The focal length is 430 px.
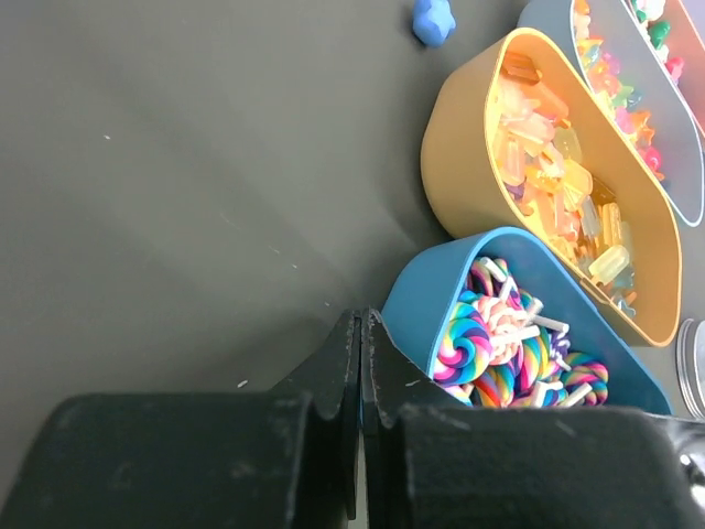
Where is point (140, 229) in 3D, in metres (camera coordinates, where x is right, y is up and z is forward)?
(-0.062, 0.010, 0.123)

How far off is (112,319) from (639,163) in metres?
0.290

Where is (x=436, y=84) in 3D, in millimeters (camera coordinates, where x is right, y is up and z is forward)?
(39, 89, 211)

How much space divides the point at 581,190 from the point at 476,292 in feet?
0.454

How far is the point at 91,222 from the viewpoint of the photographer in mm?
116

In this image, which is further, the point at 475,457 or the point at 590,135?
the point at 590,135

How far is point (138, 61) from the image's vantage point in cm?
12.8

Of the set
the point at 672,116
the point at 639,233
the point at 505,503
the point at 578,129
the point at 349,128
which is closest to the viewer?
the point at 505,503

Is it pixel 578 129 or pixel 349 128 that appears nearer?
pixel 349 128

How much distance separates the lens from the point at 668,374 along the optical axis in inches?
13.21

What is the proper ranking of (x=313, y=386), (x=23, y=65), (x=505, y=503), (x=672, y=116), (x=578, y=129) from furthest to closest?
(x=672, y=116) > (x=578, y=129) > (x=23, y=65) > (x=313, y=386) > (x=505, y=503)

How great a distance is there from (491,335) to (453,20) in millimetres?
150

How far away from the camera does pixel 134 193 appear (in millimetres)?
123

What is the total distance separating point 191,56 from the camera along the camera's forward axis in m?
0.138

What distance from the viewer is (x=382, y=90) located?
188mm

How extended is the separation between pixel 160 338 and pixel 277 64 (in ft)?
0.342

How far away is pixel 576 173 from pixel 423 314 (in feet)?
0.578

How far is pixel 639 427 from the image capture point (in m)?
0.032

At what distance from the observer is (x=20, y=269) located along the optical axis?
0.105 meters

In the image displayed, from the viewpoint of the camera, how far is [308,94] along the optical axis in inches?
6.45

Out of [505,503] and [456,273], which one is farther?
[456,273]

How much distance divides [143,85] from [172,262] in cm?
5.4

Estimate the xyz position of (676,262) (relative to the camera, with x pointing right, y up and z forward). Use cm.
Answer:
(19.7, 0.1, 26.3)
